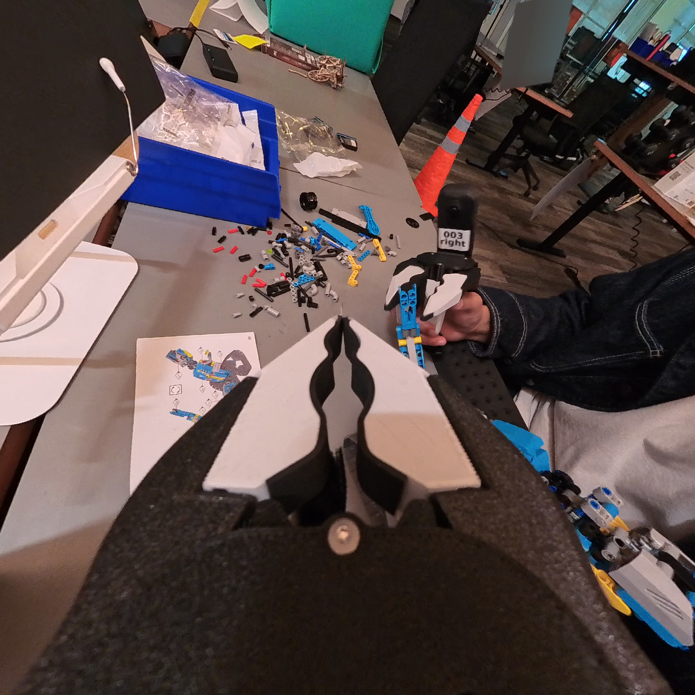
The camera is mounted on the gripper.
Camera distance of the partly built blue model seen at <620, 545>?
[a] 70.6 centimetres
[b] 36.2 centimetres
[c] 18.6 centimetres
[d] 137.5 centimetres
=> c
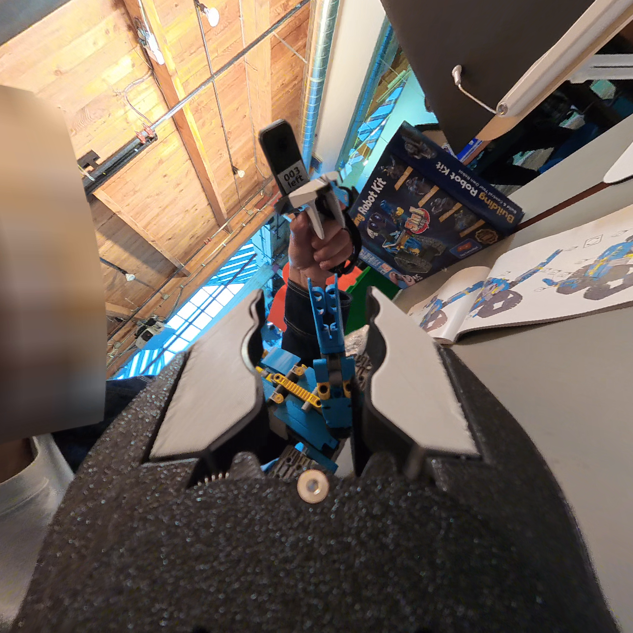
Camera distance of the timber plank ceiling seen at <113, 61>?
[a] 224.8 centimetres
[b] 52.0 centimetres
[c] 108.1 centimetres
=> a
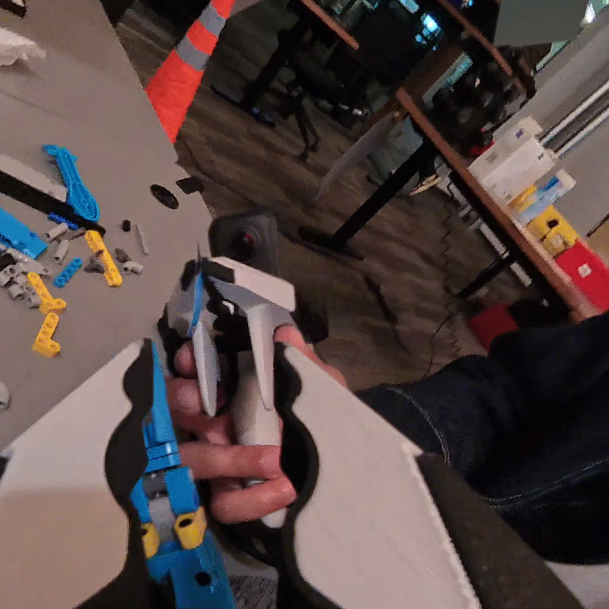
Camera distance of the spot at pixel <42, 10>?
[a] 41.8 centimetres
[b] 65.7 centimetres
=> b
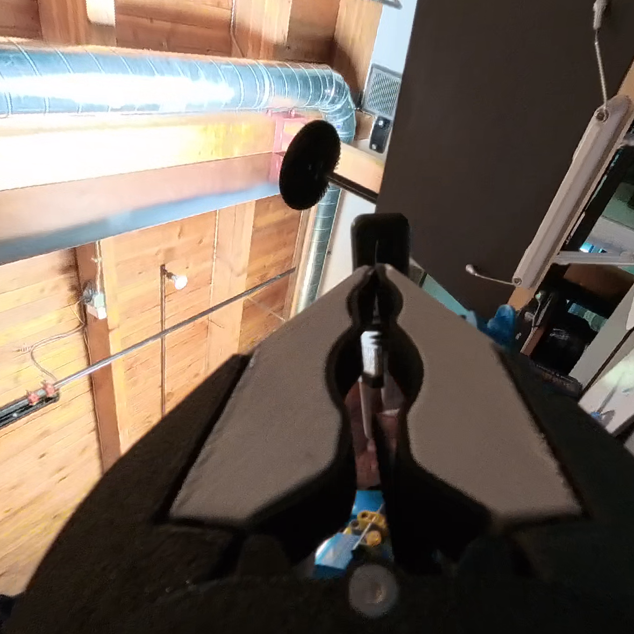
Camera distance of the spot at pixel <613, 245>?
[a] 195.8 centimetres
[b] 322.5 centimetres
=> b
